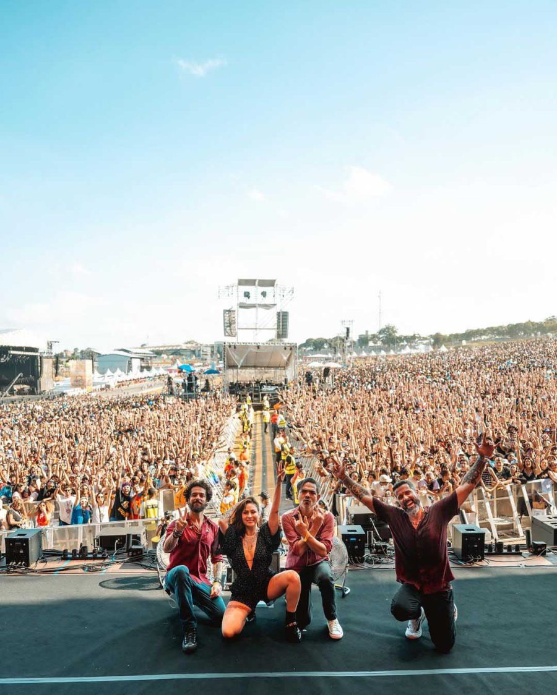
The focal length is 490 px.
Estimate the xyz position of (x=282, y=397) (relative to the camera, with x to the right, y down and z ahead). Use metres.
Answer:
(0.20, 2.48, 24.33)

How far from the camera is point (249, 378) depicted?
38719 mm

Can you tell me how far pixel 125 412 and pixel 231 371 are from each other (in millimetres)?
16957

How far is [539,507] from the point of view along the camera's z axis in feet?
25.4

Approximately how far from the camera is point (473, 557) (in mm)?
4848

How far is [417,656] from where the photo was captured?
3156 mm

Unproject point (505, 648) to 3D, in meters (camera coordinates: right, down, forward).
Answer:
(1.48, 1.96, 3.22)

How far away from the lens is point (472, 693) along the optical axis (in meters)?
2.75

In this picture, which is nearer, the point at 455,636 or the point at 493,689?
the point at 493,689

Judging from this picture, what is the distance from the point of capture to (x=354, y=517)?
215 inches

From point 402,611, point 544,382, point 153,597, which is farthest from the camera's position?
point 544,382

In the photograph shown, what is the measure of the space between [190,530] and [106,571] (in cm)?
160

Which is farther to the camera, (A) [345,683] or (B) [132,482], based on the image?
(B) [132,482]

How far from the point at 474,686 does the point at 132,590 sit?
2.84 meters

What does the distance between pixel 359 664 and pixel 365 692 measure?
0.28 metres

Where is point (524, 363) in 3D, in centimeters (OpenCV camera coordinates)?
(1500, 100, 3014)

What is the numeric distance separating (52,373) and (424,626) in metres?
55.6

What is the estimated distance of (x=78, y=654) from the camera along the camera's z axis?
3240mm

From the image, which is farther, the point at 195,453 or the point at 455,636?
the point at 195,453

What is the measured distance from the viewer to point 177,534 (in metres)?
3.60

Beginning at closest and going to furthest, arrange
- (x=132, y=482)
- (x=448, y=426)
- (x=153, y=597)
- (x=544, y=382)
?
(x=153, y=597), (x=132, y=482), (x=448, y=426), (x=544, y=382)

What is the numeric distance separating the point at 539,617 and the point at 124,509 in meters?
6.03

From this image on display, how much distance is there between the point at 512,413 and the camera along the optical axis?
14820mm
